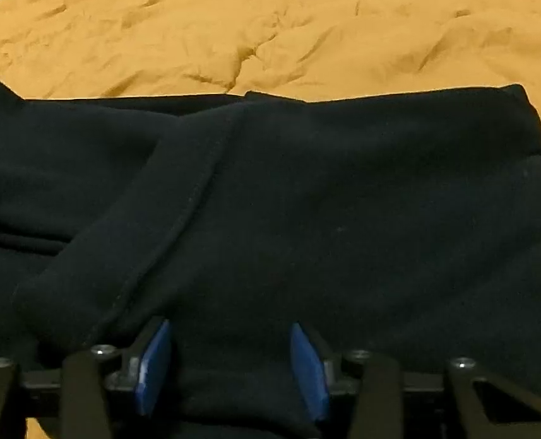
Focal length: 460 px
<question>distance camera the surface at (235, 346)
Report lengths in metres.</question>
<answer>0.131 m</answer>
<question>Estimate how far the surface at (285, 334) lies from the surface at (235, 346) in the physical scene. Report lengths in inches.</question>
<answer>0.6 in</answer>
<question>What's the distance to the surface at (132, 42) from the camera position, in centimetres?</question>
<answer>43.2 cm</answer>
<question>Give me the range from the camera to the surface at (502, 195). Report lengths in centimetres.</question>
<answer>15.1 cm</answer>
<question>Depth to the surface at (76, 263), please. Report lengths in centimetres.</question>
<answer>14.5 cm</answer>
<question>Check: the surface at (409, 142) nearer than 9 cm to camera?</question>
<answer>Nope</answer>
